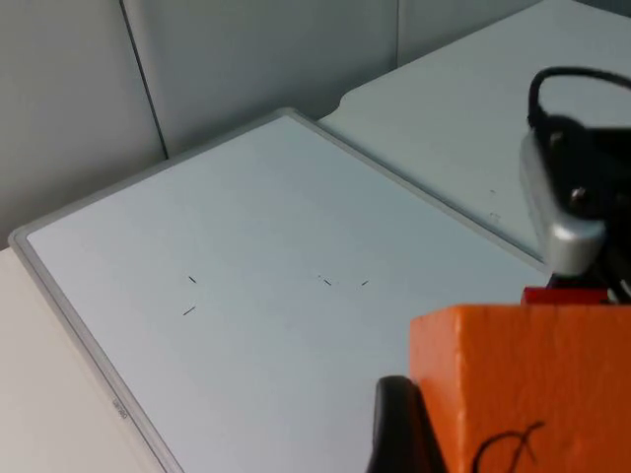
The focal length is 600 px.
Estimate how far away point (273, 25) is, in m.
0.785
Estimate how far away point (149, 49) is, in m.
0.705
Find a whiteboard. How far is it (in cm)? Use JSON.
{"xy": [244, 288], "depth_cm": 59.5}
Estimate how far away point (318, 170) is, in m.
0.731
